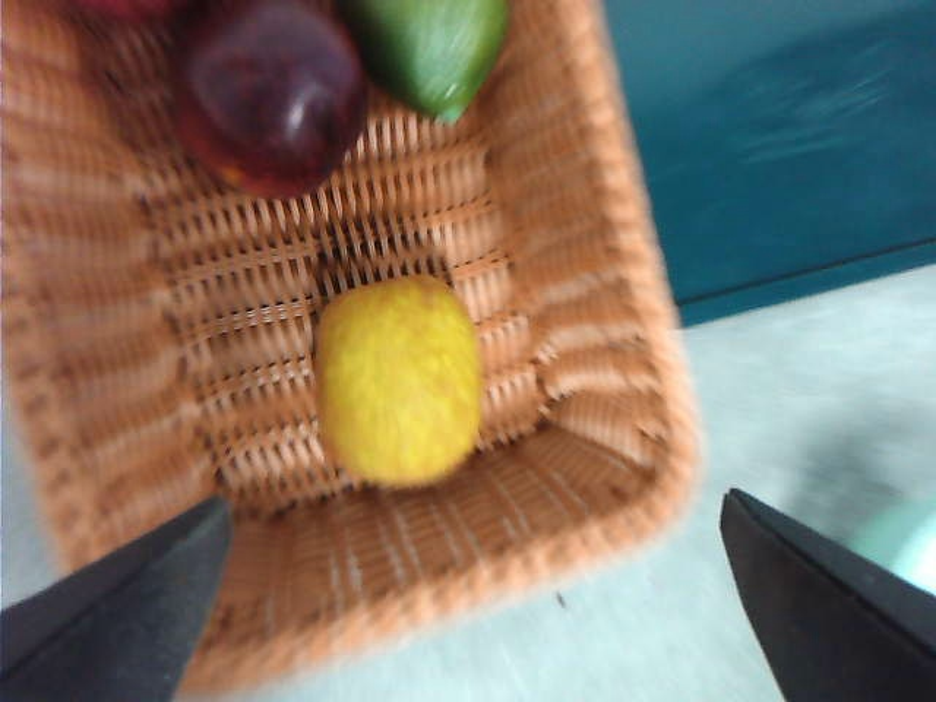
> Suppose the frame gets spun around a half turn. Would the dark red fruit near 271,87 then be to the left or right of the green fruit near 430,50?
right
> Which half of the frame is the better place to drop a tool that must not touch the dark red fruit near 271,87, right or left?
right
